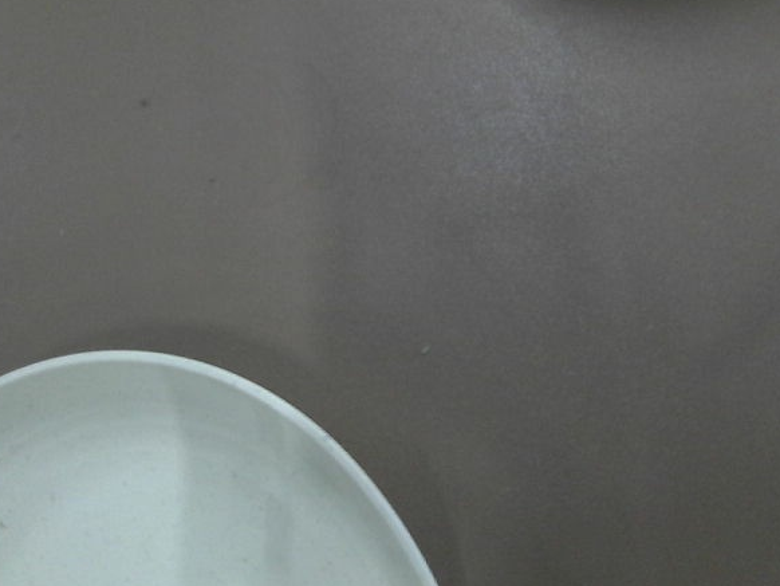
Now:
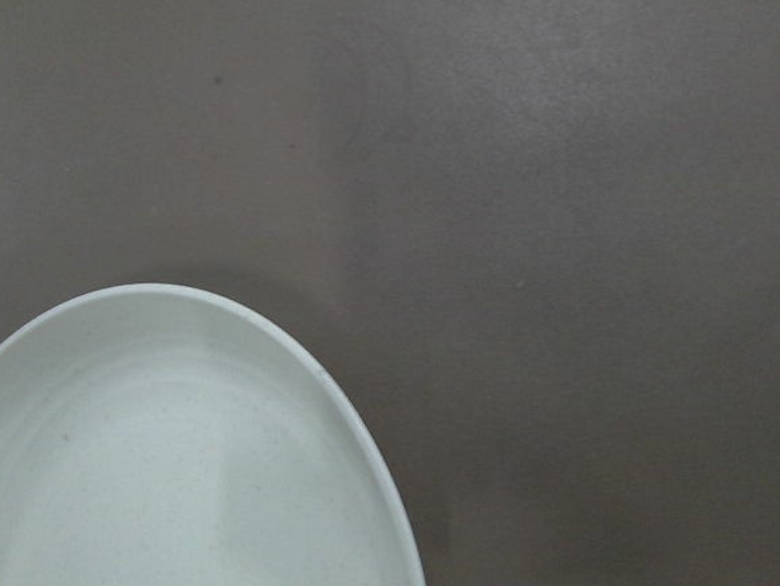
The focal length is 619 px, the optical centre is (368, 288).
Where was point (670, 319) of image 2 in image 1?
[553, 404]
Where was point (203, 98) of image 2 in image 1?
[112, 122]
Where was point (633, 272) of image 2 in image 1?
[521, 352]
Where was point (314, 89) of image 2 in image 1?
[226, 126]
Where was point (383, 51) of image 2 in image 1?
[300, 95]
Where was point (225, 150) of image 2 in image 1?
[129, 180]
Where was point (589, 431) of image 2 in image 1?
[461, 513]
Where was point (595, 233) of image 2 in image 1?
[488, 308]
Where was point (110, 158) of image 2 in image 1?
[10, 175]
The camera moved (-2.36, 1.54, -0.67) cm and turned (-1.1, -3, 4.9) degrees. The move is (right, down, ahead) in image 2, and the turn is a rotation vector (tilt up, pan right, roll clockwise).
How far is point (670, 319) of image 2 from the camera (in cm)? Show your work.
Same point in image 1: (553, 404)
Lens distortion: small
Without the rotation = (553, 404) rotated by (1.1, 3, -4.9) degrees = (597, 376)
Disparity in x = 597 - 670 = -73 px
Pixels from centre = 597 - 368 = 229 px
Depth = (focal length * move right - pixels from centre * move ahead) / disparity = (619 * (-2.36) - 229 * (-0.67)) / (-73) = (-1460.84 - (-153.43)) / (-73) = -1307.41 / (-73) = 17.9 cm
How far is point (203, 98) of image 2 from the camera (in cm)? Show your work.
Same point in image 1: (112, 122)
Lens distortion: small
Without the rotation = (112, 122) rotated by (1.1, 3, -4.9) degrees = (135, 134)
Disparity in x = 135 - 203 = -68 px
Pixels from centre = 135 - 368 = -233 px
Depth = (focal length * move right - pixels from centre * move ahead) / disparity = (619 * (-2.36) - (-233) * (-0.67)) / (-68) = (-1460.84 - 156.11) / (-68) = -1616.95 / (-68) = 23.8 cm
